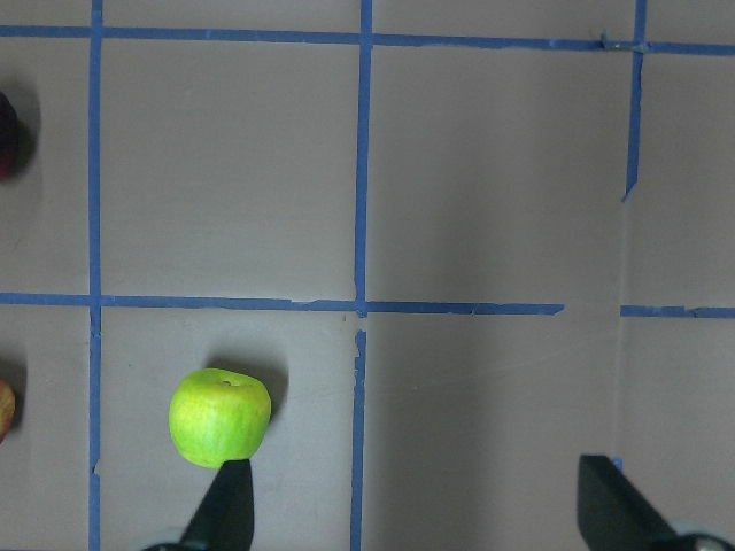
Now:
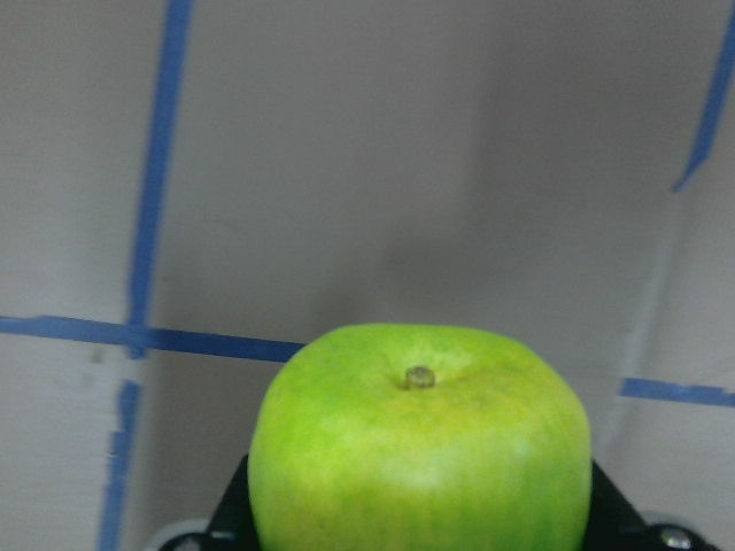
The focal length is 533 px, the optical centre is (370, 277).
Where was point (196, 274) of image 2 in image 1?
[388, 273]
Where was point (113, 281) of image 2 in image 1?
[350, 280]
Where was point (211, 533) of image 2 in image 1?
on the gripper
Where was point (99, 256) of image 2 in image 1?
[343, 269]
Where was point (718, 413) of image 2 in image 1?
[683, 321]
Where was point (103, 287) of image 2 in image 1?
[346, 283]
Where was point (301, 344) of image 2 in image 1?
[442, 303]
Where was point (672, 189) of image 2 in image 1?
[627, 201]
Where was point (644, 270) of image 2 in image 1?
[620, 244]
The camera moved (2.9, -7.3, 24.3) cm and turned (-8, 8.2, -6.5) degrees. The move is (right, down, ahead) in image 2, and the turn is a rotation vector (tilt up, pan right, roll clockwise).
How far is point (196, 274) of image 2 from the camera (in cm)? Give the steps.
Match in image 1: (388, 273)
Lens distortion: small
Corrected for the turn = (388, 273) rotated by (8, -8.2, 6.5) degrees = (316, 196)
Parallax in x = 316 - 196 = 120 px
Pixels from centre = 316 - 370 = -54 px
Depth = (focal length * move right - pixels from centre * move ahead) / parallax = (533 * 2.9 - (-54) * 24.3) / 120 = (1545.7 - (-1312.2)) / 120 = 2857.9 / 120 = 23.8 cm
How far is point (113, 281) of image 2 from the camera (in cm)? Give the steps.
Match in image 1: (350, 280)
Lens distortion: small
Corrected for the turn = (350, 280) rotated by (8, -8.2, 6.5) degrees = (276, 198)
Parallax in x = 276 - 113 = 163 px
Pixels from centre = 276 - 370 = -94 px
Depth = (focal length * move right - pixels from centre * move ahead) / parallax = (533 * 2.9 - (-94) * 24.3) / 163 = (1545.7 - (-2284.2)) / 163 = 3829.9 / 163 = 23.5 cm
